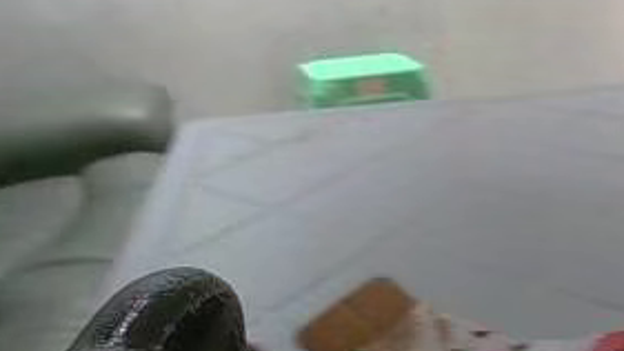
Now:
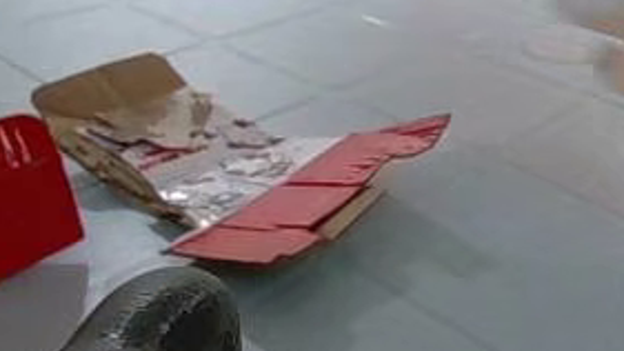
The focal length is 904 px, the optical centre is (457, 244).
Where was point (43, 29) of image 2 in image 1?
[218, 250]
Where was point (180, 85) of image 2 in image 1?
[413, 304]
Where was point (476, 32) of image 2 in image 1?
[618, 195]
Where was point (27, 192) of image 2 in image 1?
out of view
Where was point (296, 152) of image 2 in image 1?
out of view
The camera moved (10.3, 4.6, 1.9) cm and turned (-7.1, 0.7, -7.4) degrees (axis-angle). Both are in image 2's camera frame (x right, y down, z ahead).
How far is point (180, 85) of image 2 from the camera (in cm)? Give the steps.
Match in image 1: (413, 304)
Lens distortion: small
Corrected for the turn = (413, 304) rotated by (7.1, -0.7, 7.4) degrees = (402, 185)
Shift in x = 402 - 180 = 222 px
Pixels from centre = 402 - 457 = -55 px
Depth = (focal length × move right - pixels from centre × move ahead) / shift = (904 × 10.3 - (-55) × 1.9) / 222 = (9311.2 - (-104.5)) / 222 = 9415.7 / 222 = 42.4 cm
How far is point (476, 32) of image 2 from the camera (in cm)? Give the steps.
Match in image 1: (618, 195)
Lens distortion: small
Corrected for the turn = (618, 195) rotated by (7.1, -0.7, 7.4) degrees = (621, 103)
Shift in x = 621 - 476 = 145 px
Pixels from centre = 621 - 457 = 164 px
Depth = (focal length × move right - pixels from centre × move ahead) / shift = (904 × 10.3 - 164 × 1.9) / 145 = (9311.2 - 311.6) / 145 = 8999.6 / 145 = 62.1 cm
